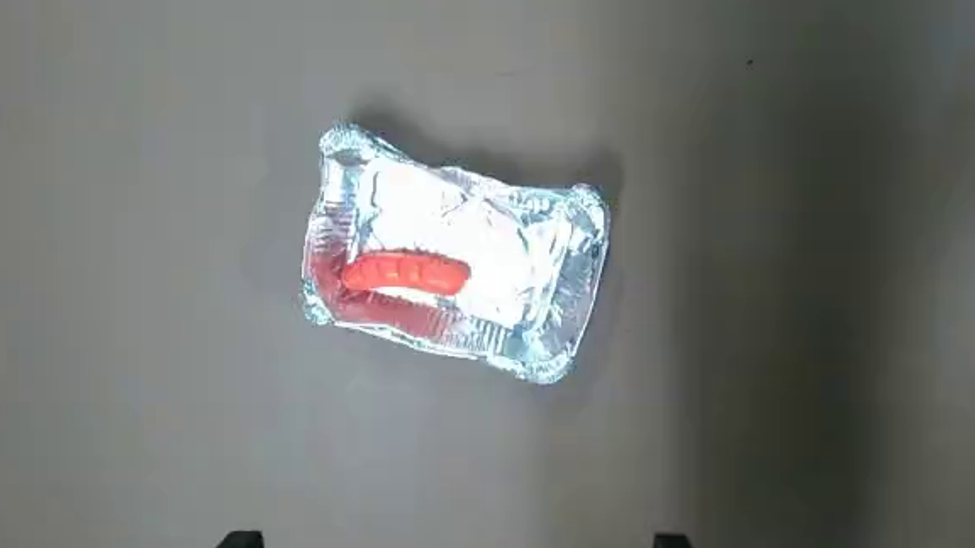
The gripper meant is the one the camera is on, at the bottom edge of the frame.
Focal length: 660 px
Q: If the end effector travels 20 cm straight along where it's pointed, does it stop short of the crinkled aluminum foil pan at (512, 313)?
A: yep
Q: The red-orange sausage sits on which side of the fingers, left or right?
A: left
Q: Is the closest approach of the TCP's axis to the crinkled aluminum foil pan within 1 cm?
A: nope
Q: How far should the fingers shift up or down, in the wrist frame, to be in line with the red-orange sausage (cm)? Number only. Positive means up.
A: 4.9
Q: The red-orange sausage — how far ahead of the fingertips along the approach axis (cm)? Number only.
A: 38.3
